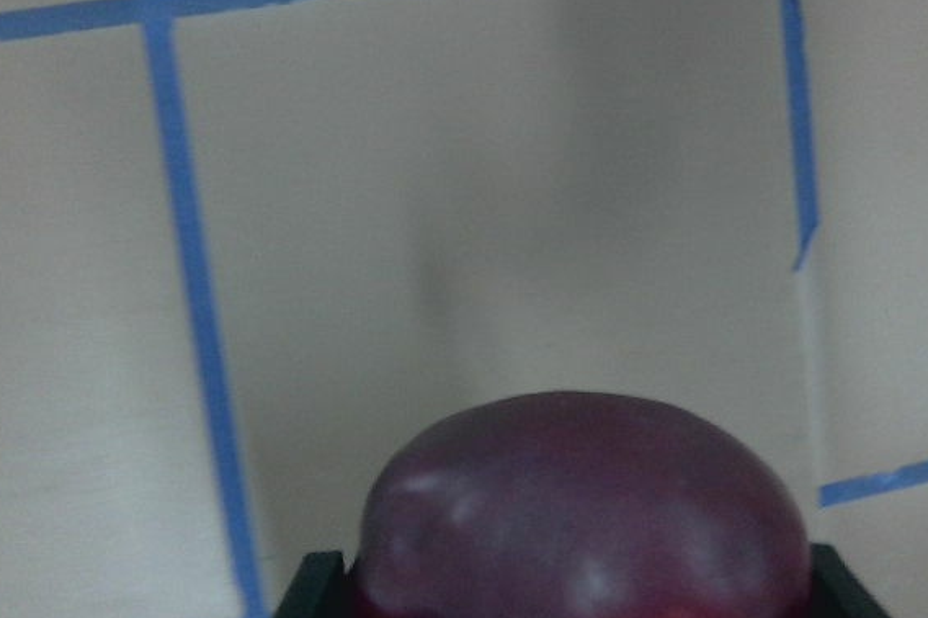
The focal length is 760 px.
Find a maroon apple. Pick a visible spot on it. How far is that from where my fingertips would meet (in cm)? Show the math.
Where the fingertips would meet: at (561, 567), depth: about 16.0 cm
Maroon apple: at (561, 537), depth: about 13.1 cm
Ahead = object depth - fingertip depth = 13.1 - 16.0 = -2.9 cm
Right of the fingertips: about -0.2 cm
Down from the fingertips: about -1.6 cm
Distance = sqrt(ahead^2 + right^2 + down^2) = sqrt((-2.9)^2 + (-0.2)^2 + (-1.6)^2) = 3.3 cm
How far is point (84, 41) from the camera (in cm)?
26.7
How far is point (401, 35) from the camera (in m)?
0.283
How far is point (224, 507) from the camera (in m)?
0.290
